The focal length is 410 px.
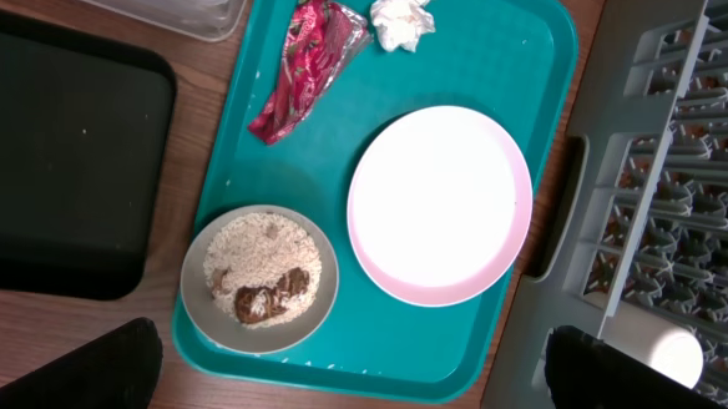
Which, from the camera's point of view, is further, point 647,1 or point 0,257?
point 647,1

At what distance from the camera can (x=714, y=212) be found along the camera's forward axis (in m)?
0.456

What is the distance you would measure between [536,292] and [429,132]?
0.196 meters

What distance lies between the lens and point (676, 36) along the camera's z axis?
0.348 metres

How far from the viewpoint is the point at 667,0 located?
13.86 inches

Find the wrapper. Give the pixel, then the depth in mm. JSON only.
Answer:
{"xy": [306, 60], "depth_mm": 327}

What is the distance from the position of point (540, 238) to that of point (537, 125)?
119 mm

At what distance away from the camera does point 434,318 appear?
0.411 meters

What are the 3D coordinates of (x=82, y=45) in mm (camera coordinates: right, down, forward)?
(-212, -120, 296)

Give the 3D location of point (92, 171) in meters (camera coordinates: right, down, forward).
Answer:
(-0.214, -0.026, 0.312)

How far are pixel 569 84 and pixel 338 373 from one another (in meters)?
0.364

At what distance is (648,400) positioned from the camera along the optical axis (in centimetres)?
6.6

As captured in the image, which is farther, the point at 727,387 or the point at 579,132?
the point at 727,387

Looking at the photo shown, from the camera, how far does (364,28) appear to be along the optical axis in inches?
13.43

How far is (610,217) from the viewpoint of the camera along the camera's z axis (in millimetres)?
370

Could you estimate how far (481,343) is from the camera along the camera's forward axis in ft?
1.372

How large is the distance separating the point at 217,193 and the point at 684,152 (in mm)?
459

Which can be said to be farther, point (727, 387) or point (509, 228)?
point (727, 387)
